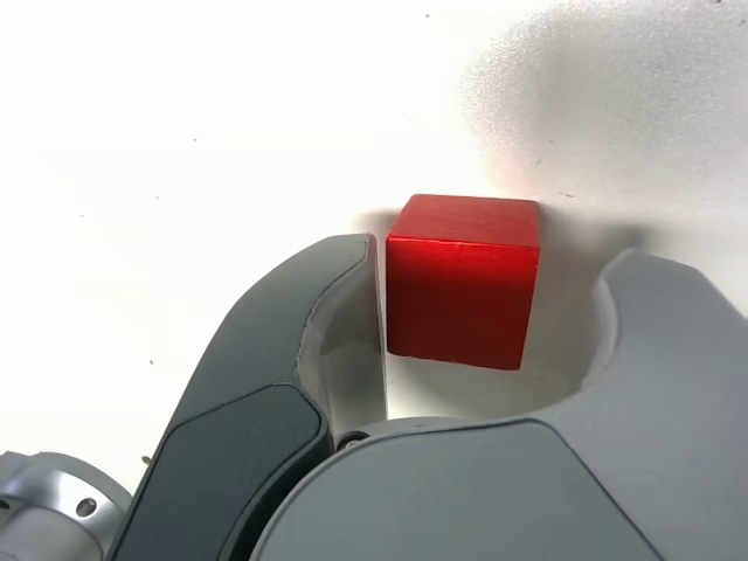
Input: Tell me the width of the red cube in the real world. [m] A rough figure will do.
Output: roughly 0.04 m
